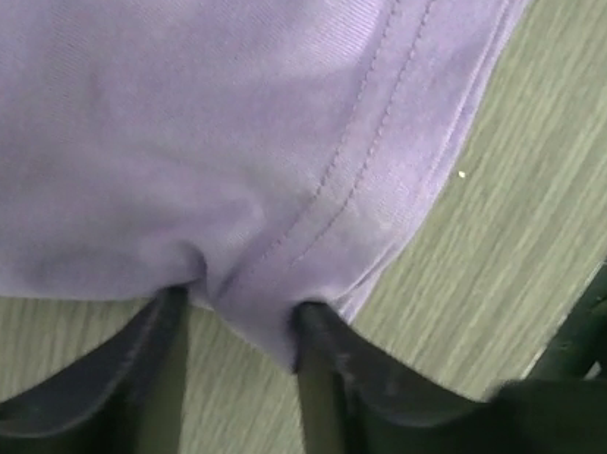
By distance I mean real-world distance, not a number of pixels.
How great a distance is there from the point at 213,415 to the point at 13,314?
0.066 meters

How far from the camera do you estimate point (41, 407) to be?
0.069 metres

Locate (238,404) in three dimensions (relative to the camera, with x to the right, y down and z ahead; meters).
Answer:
(-0.020, 0.054, 0.171)

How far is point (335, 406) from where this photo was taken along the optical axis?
8.6cm

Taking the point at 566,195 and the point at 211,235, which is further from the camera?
the point at 566,195

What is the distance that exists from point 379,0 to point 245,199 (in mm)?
51

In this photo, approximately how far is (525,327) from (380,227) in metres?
0.073

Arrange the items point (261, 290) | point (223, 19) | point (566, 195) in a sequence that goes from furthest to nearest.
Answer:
point (566, 195) > point (261, 290) > point (223, 19)

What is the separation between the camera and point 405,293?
16.6 centimetres

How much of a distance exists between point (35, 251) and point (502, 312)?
132mm

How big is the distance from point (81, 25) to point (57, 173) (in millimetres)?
32

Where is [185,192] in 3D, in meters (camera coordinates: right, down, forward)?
(-0.027, -0.008, 0.129)

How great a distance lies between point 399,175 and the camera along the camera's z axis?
13.6 centimetres

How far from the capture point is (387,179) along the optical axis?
13.5cm

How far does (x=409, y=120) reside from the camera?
13.1 centimetres

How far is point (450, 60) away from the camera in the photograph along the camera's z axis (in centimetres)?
12.7

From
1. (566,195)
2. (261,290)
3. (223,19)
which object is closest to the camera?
(223,19)

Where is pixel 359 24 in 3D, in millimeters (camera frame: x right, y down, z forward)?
(12, -42, 121)

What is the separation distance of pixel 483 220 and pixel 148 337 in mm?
98

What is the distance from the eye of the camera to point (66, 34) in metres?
0.110

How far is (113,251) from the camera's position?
0.132 metres

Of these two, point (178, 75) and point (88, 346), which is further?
point (88, 346)

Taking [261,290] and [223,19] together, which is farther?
[261,290]
